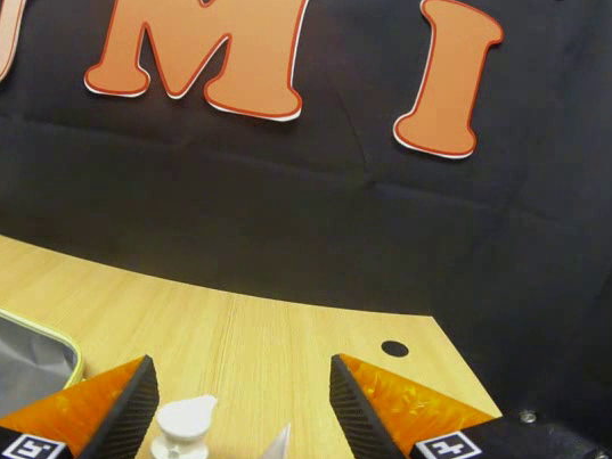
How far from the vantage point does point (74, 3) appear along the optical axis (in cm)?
42.2

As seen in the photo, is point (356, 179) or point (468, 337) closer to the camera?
point (356, 179)

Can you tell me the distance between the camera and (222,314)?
2.047 ft

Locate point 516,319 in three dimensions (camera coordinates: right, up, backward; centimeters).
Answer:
(53.1, -25.8, -77.5)

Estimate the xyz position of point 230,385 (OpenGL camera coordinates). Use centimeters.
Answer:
(-9.4, -24.8, -46.0)

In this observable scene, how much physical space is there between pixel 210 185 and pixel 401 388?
20.99 inches

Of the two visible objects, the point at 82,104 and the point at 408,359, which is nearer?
the point at 82,104

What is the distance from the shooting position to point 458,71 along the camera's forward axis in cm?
53.1

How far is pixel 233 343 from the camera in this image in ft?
1.82

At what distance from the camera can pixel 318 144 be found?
57.5 centimetres

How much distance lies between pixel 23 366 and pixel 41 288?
22.7 centimetres

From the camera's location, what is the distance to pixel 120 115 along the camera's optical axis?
525 millimetres

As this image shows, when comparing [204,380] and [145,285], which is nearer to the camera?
[204,380]

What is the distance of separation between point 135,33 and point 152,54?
0.05 metres

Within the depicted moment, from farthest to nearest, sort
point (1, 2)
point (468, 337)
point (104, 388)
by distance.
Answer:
point (468, 337) → point (1, 2) → point (104, 388)

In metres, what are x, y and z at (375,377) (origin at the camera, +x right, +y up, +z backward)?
(0.030, -0.067, -0.134)

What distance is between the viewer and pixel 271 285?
695mm

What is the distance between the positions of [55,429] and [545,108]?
0.80 meters

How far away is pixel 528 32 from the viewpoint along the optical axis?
1.626ft

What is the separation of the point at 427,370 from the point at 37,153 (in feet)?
2.77

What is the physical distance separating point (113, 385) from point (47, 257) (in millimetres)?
678

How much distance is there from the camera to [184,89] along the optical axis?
1.686 ft

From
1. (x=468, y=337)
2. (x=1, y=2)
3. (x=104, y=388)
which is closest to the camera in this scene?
(x=104, y=388)
